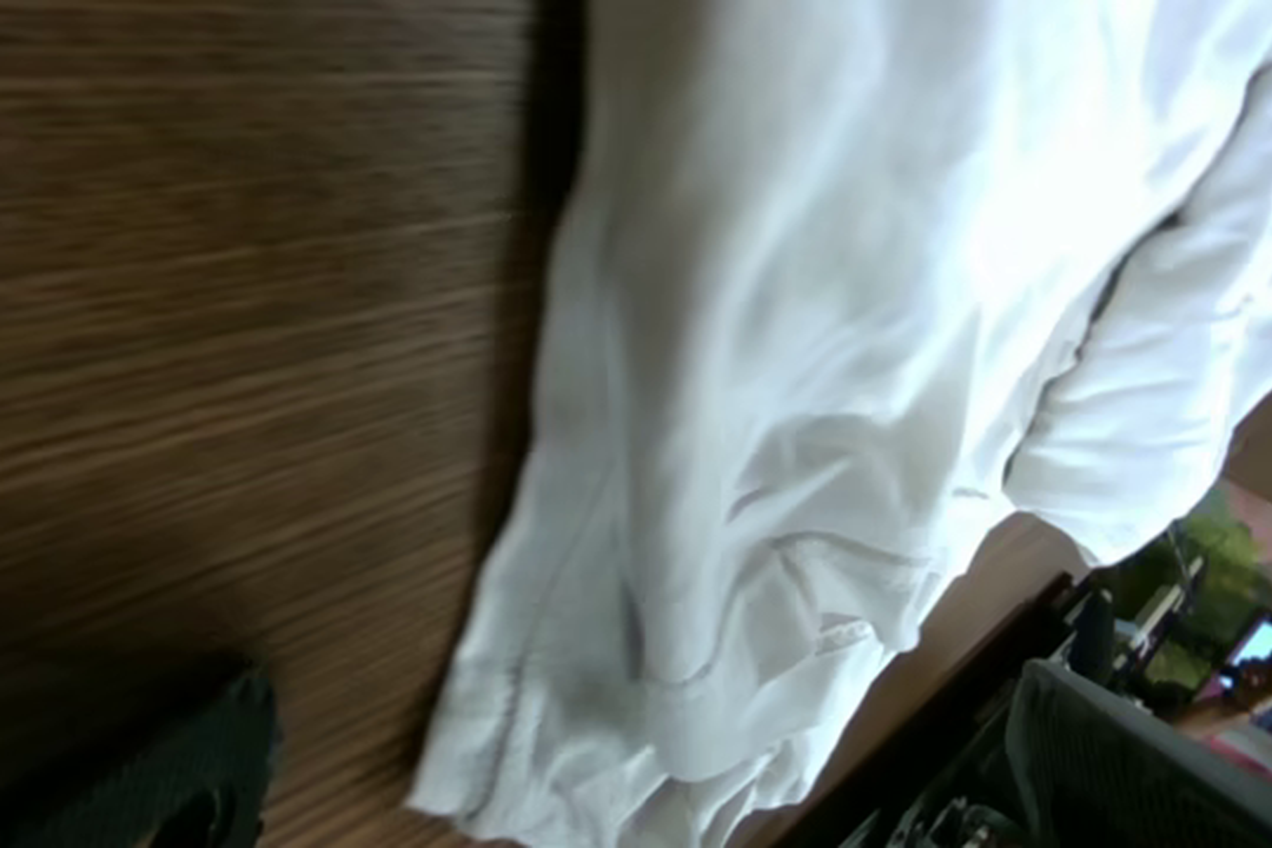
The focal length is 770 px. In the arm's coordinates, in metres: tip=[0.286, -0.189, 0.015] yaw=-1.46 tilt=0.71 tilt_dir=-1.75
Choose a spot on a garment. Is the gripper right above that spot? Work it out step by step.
Garment: pixel (971, 234)
Going straight down, the gripper lands at: (513, 557)
Error right in the image ≈ 0.078 m
Error up in the image ≈ 0.036 m
Image right, in the arm's axes = (cos(yaw), sin(yaw)) = (cos(-1.46), sin(-1.46)) = (0.111, -0.994)
Image up, in the arm's axes = (-sin(yaw), cos(yaw)) = (0.994, 0.111)
Move = error right × image right + error up × image up = 0.078 × (0.111, -0.994) + 0.036 × (0.994, 0.111) = (0.044, -0.074) m
New position = tip + move = (0.286, -0.189) + (0.044, -0.074) = (0.330, -0.263) m
Length of the move = √(0.044² + (-0.074)²) = 0.086 m
Lined up (within 0.02 m)? 0.086 ≥ 0.02, so no
